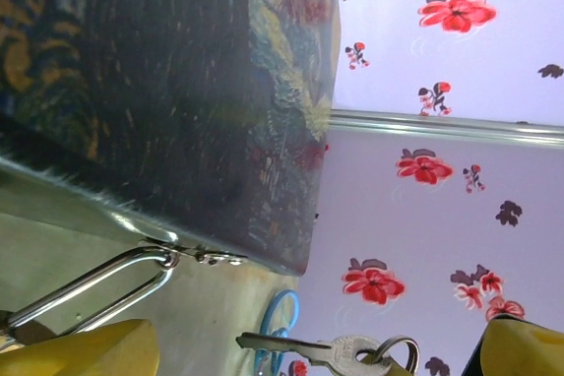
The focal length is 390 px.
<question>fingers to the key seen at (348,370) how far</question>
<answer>1.6 cm away.</answer>
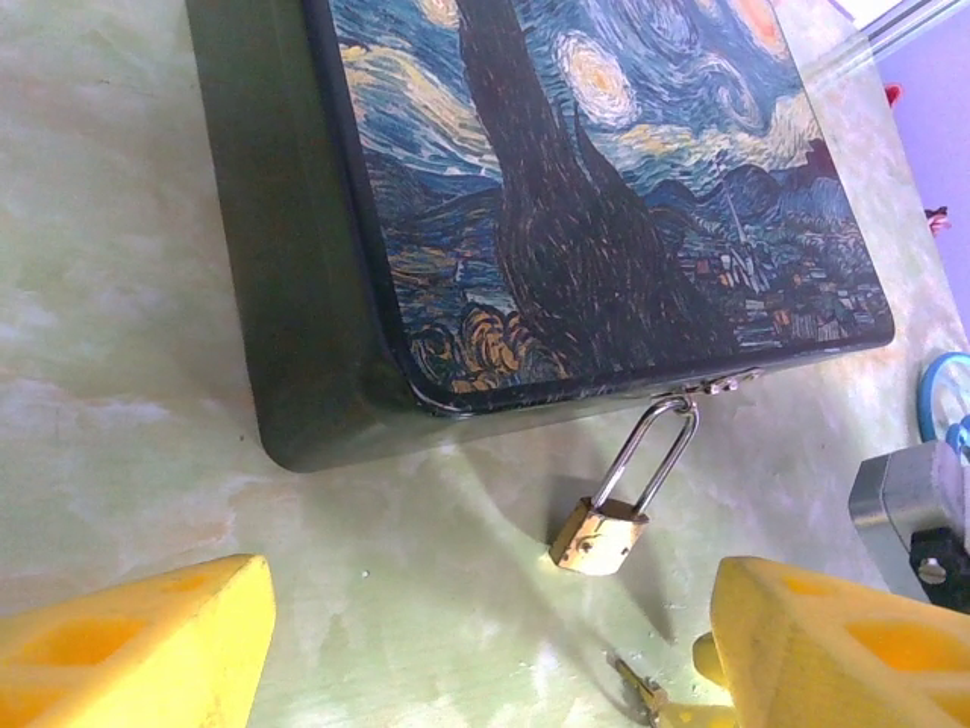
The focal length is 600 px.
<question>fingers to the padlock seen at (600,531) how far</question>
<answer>12.3 cm away.</answer>
